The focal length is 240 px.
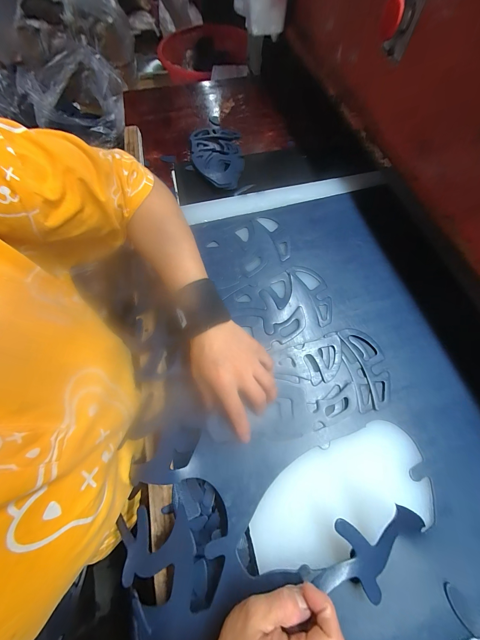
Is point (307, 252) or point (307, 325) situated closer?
point (307, 325)

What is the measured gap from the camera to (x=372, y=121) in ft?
1.391

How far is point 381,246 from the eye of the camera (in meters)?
0.396

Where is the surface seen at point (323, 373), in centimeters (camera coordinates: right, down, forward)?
(11.1, 7.2, 31.7)

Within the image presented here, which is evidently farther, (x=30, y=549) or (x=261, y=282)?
(x=261, y=282)

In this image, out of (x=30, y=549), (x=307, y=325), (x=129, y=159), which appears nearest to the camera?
(x=30, y=549)

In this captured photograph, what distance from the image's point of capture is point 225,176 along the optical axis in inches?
20.42

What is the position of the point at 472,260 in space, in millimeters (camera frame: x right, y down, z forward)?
(293, -75, 300)

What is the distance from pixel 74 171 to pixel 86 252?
0.104 meters

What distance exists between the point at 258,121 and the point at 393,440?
766 mm

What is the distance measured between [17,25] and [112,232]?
1303 mm

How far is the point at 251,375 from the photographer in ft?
0.869

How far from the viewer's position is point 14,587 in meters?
0.140

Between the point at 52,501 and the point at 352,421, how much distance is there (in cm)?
30.0

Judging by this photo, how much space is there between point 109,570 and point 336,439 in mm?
1402

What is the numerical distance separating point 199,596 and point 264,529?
0.092 meters

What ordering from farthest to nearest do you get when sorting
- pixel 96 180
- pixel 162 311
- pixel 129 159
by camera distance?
1. pixel 162 311
2. pixel 129 159
3. pixel 96 180

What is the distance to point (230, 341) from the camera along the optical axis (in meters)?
0.269

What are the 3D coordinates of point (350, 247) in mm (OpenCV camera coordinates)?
(188, -123, 406)

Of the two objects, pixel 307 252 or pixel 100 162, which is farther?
pixel 307 252

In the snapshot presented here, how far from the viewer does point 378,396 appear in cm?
30.7

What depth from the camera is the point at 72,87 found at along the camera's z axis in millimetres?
855

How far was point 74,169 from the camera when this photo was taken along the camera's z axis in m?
0.208
